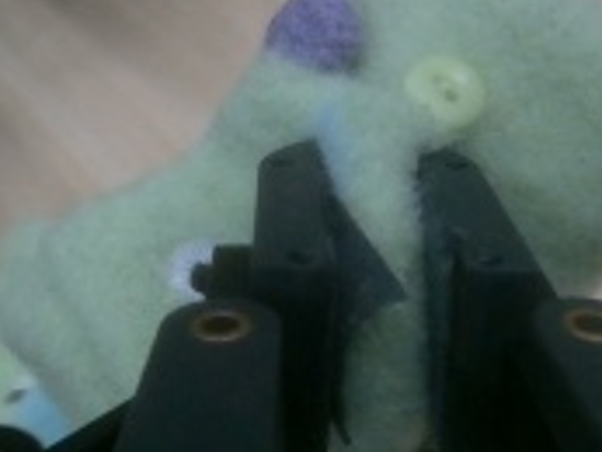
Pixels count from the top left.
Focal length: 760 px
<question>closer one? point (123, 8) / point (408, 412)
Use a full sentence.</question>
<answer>When point (123, 8) and point (408, 412) are compared by distance to the camera, the closer is point (408, 412).</answer>
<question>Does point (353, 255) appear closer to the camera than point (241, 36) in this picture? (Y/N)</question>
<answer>Y</answer>
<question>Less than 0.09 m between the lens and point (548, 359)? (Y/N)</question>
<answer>Y</answer>
